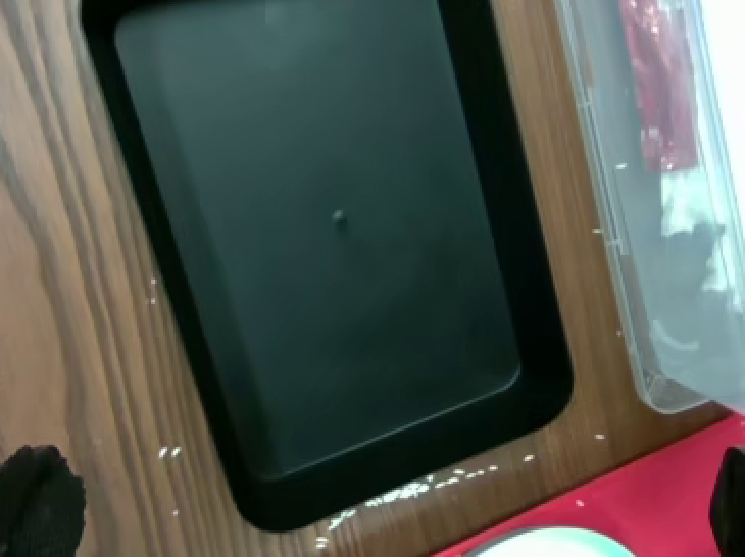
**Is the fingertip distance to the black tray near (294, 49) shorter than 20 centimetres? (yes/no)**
No

